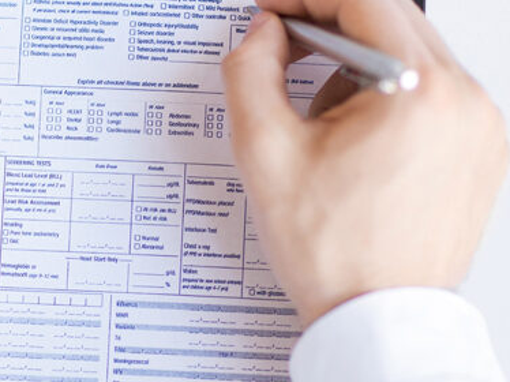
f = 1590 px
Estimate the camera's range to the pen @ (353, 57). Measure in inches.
The pen @ (353, 57) has a depth from the camera of 21.6 in.
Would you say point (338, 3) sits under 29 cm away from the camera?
No.
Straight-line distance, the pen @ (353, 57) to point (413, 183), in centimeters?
Measured point to point, the pen @ (353, 57) and point (413, 183) are 5.1 cm apart.
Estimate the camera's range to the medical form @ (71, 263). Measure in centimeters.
Along the camera's viewing axis, the medical form @ (71, 263) is 62.8 cm out.
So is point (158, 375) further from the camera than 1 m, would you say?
No.
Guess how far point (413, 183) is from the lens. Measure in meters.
From the lens, point (413, 183) is about 0.528 m away.
